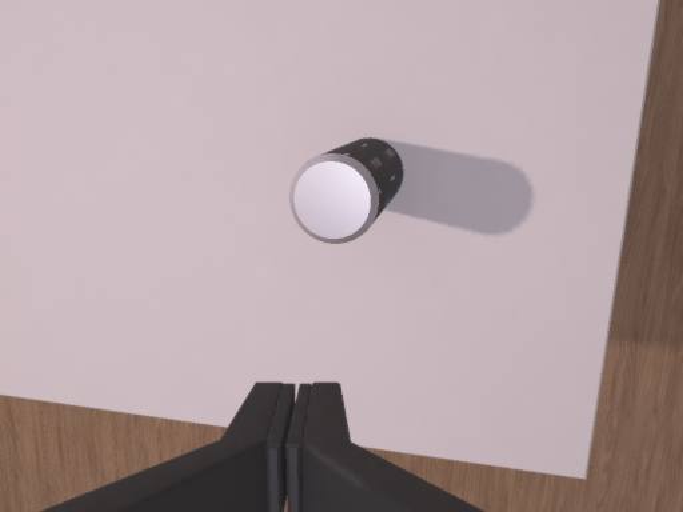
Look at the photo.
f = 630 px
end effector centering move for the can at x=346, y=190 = 0.2 inches right / 0.6 inches up
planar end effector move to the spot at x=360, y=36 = 0.5 inches right / 4.6 inches up
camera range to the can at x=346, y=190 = 14.0 inches
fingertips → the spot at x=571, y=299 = 16.2 inches
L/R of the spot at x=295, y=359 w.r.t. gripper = left
